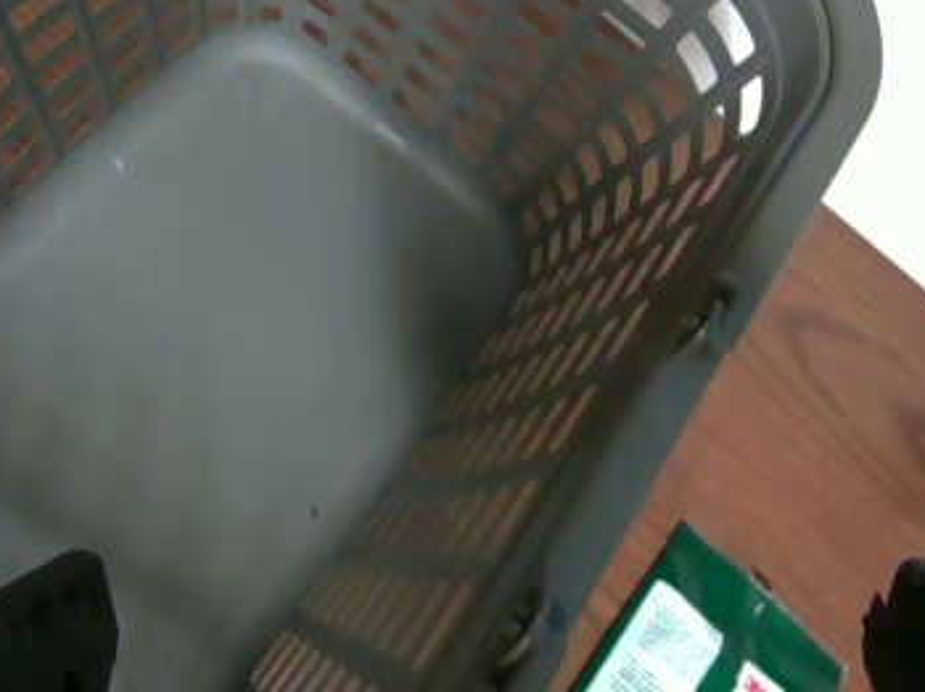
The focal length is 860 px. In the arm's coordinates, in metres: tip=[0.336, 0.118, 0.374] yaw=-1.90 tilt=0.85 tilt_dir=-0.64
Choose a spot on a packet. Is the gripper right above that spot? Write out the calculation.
Packet: pixel (704, 688)
Going straight down, the gripper lands at: (252, 603)
Gap right in the picture ≈ 0.251 m
Gap up in the picture ≈ -0.043 m
Picture right, in the arm's axes = (cos(yaw), sin(yaw)) = (cos(-1.90), sin(-1.90)) = (-0.323, -0.946)
Picture up, in the arm's axes = (-sin(yaw), cos(yaw)) = (0.946, -0.323)
Move = gap right * picture right + gap up * picture up = 0.251 * (-0.323, -0.946) + (-0.043) * (0.946, -0.323) = (-0.122, -0.224) m
Goal = tip + move = (0.336, 0.118) + (-0.122, -0.224) = (0.214, -0.106) m
Length of the move = sqrt((-0.122)^2 + (-0.224)^2) = 0.255 m
Lined up (within 0.02 m)? 0.255 >= 0.02, so no
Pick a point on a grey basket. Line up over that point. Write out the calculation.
Grey basket: pixel (434, 77)
Going straight down, the gripper lands at: (252, 603)
Gap right in the picture ≈ 0.064 m
Gap up in the picture ≈ 0.277 m
Picture right, in the arm's axes = (cos(yaw), sin(yaw)) = (cos(-1.90), sin(-1.90)) = (-0.323, -0.946)
Picture up, in the arm's axes = (-sin(yaw), cos(yaw)) = (0.946, -0.323)
Move = gap right * picture right + gap up * picture up = 0.064 * (-0.323, -0.946) + 0.277 * (0.946, -0.323) = (0.241, -0.150) m
Goal = tip + move = (0.336, 0.118) + (0.241, -0.150) = (0.577, -0.032) m
Length of the move = sqrt(0.241^2 + (-0.150)^2) = 0.284 m
Lined up before moving (within 0.02 m)? 0.284 >= 0.02, so no
